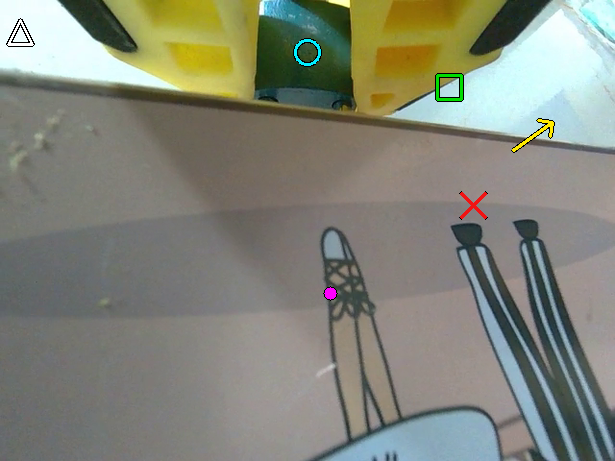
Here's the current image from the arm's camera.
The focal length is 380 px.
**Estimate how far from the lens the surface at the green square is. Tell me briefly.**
About 0.231 meters.

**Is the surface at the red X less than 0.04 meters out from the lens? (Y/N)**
N.

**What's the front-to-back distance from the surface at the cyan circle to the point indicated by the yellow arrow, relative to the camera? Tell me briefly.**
Close to 0.200 meters.

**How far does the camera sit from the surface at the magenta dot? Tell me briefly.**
I'd say 0.042 meters.

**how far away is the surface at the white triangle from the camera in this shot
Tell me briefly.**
0.128 meters or so.

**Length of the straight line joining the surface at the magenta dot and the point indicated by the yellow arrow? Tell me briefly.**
Looks like 0.305 meters.

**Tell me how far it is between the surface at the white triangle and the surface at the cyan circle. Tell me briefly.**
I'd say 0.116 meters.

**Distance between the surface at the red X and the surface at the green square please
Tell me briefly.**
0.204 meters or so.

